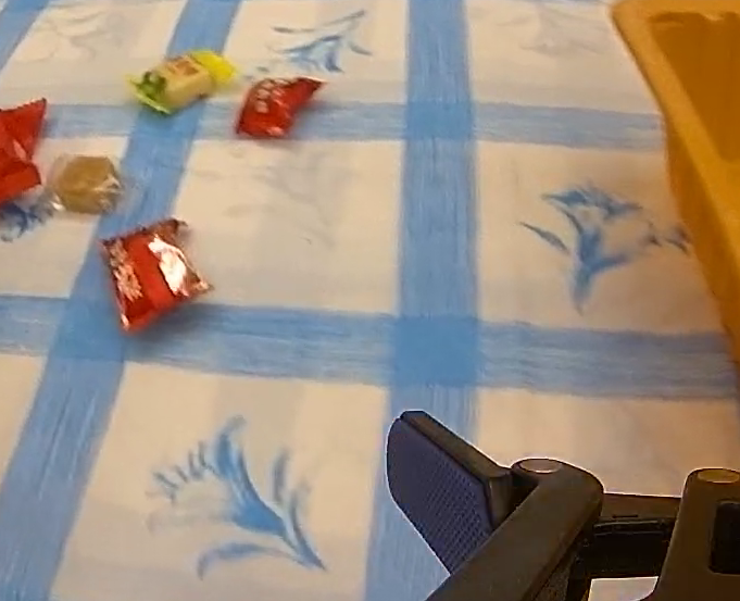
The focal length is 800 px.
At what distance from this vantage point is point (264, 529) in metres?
0.232

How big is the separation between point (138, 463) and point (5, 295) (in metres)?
0.093

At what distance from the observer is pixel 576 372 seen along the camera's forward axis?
261 millimetres

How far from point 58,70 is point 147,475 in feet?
0.751

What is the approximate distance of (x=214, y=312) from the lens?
0.917 ft

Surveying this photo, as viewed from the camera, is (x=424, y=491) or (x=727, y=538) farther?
(x=424, y=491)

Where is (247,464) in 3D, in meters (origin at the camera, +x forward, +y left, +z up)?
(0.245, 0.036, -0.050)

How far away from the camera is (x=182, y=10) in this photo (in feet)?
1.298

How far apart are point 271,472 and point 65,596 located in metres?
0.072

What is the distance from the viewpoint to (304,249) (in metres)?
0.295

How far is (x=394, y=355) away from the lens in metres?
0.267

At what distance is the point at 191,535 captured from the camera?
9.07 inches

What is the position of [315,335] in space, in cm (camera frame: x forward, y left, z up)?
(27.3, 1.8, -1.2)

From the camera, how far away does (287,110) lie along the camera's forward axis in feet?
1.063

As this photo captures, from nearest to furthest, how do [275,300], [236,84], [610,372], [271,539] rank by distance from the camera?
[271,539] → [610,372] → [275,300] → [236,84]

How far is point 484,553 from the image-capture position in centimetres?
7.9

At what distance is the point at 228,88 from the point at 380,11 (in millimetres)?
91

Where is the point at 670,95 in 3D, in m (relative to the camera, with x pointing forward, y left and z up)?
(0.241, -0.098, 0.061)

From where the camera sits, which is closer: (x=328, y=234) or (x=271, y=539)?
(x=271, y=539)

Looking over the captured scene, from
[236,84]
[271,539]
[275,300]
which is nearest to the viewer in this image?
[271,539]

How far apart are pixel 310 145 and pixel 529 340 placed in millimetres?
124

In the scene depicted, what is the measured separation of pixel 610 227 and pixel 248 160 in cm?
14.6

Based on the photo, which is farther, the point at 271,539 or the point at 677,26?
the point at 677,26
